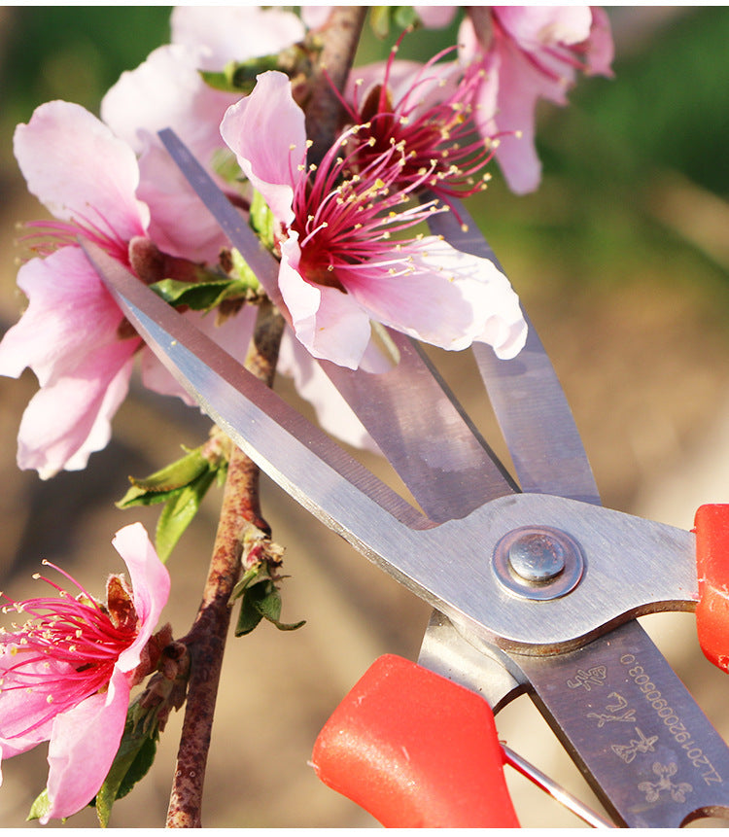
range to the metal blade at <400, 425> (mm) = 151
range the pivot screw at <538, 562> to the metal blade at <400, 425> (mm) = 23
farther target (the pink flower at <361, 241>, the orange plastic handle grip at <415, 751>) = pink flower
